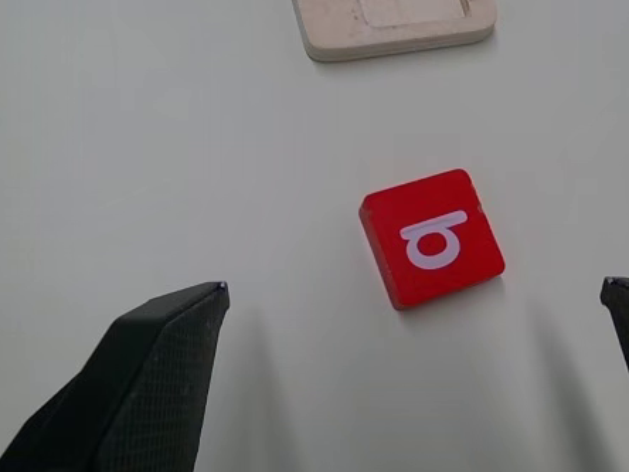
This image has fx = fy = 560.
1. Is the point at (301, 267) in excess of 19 cm from the lens? Yes or no?
No.
2. What's the distance between the point at (506, 353) and the point at (366, 13) in centimeters? Use a full sentence.
The distance of the point at (506, 353) from the point at (366, 13) is about 10.8 cm.
3. What distance is there between the point at (180, 214) and the point at (301, 267) in centimeters? Reply in plain English.
Straight-line distance, the point at (180, 214) to the point at (301, 267): 3.5 cm.
4. Can you tell how far the point at (497, 315) is from the camera in centimeters? Use a full sentence.
As far as I can tell, the point at (497, 315) is 15.3 cm from the camera.
5. I'd like the distance from the camera to the point at (180, 214). Use centimeters. Use a full sentence.
Relative to the camera, the point at (180, 214) sits at a depth of 15.4 cm.
6. Along the viewing direction, how far away is the point at (441, 216) in centimeters? Use a full sentence.
In camera coordinates, the point at (441, 216) has a depth of 14.7 cm.
